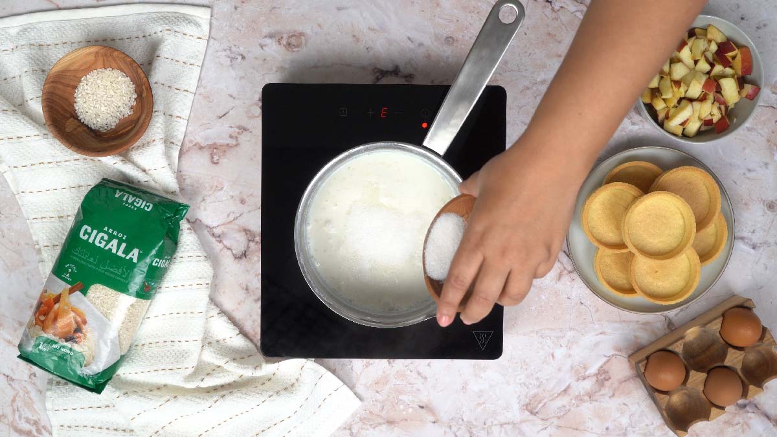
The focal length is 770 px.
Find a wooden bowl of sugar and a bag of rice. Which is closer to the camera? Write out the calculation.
Wooden bowl of sugar: at (446, 244), depth ~ 69.3 cm
Bag of rice: at (102, 283), depth ~ 81.7 cm
Comparison: 69.3 < 81.7
Answer: wooden bowl of sugar
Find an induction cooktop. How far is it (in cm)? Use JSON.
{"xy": [300, 160], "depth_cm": 83.6}
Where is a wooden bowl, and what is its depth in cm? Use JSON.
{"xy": [455, 208], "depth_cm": 69.6}
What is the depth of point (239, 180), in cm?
89.5
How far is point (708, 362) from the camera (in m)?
0.864
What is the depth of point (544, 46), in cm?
89.1
